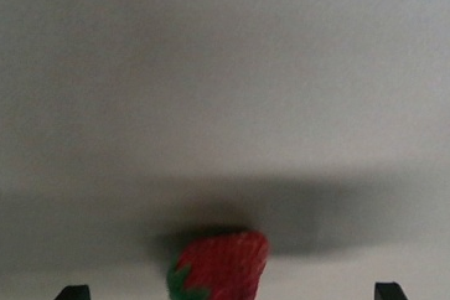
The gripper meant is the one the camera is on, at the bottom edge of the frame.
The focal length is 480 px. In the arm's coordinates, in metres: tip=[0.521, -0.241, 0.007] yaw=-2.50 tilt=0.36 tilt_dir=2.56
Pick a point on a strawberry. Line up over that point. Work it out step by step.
Strawberry: pixel (215, 278)
Going straight down, the gripper lands at: (234, 293)
Offset right in the image ≈ -0.006 m
Offset up in the image ≈ 0.016 m
Image right, in the arm's axes = (cos(yaw), sin(yaw)) = (cos(-2.50), sin(-2.50)) = (-0.801, -0.598)
Image up, in the arm's axes = (-sin(yaw), cos(yaw)) = (0.598, -0.801)
Move = offset right × image right + offset up × image up = -0.006 × (-0.801, -0.598) + 0.016 × (0.598, -0.801) = (0.014, -0.009) m
Target = tip + move = (0.521, -0.241) + (0.014, -0.009) = (0.535, -0.250) m
Distance to move = √(0.014² + (-0.009)²) = 0.017 m
Lined up before moving (within 0.02 m)? 0.017 < 0.02, so yes
